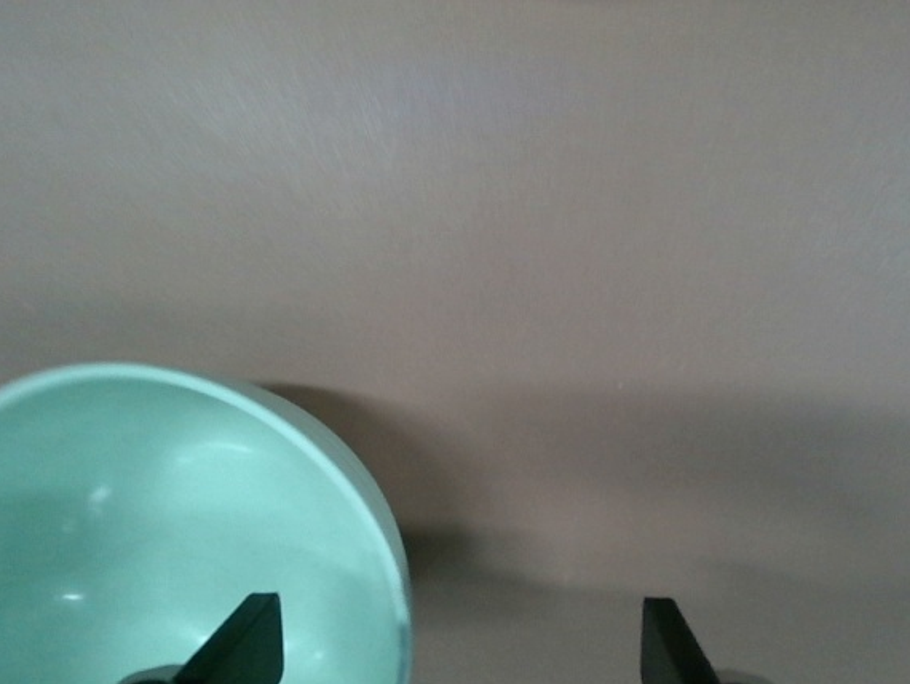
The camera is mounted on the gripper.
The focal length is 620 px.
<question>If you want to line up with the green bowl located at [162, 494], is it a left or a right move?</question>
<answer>left</answer>
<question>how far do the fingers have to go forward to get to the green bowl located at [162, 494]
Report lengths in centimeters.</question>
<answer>4.0 centimeters</answer>
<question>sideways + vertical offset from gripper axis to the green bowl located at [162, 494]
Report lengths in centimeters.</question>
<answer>left by 10.2 centimeters / up by 2.0 centimeters</answer>
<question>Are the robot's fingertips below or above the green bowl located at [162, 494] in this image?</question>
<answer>below</answer>
